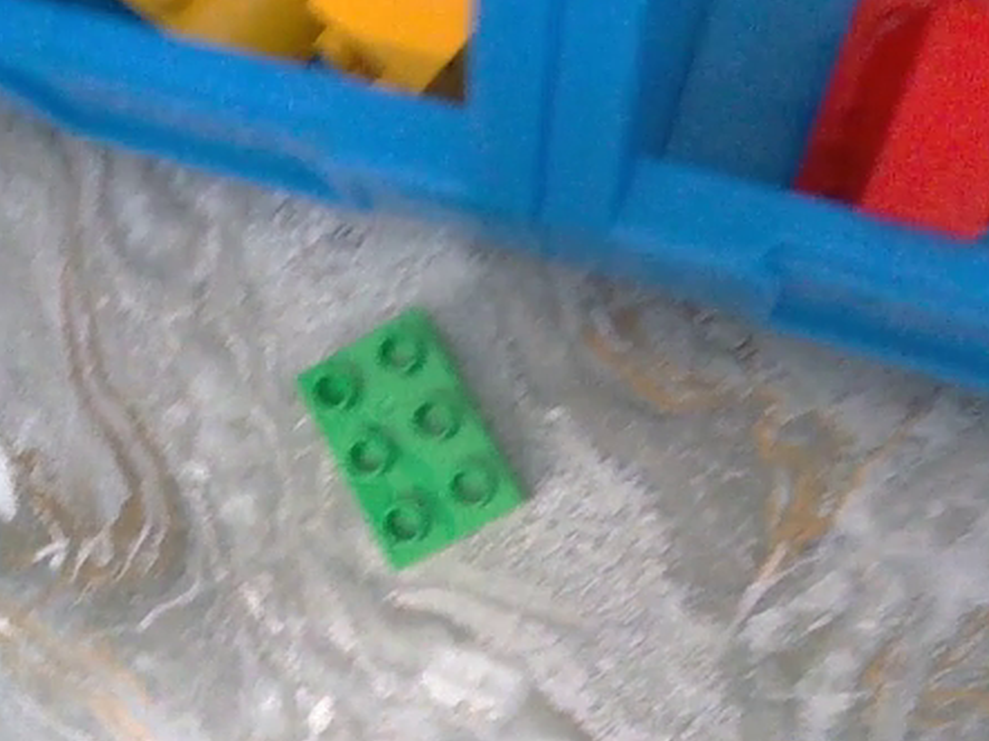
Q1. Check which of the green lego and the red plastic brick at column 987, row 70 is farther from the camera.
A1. The green lego

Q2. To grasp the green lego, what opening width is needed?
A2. Roughly 1.2 inches

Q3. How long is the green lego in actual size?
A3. Roughly 1.9 inches

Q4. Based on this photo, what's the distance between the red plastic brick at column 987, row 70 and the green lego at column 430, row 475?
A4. Roughly 4.8 inches

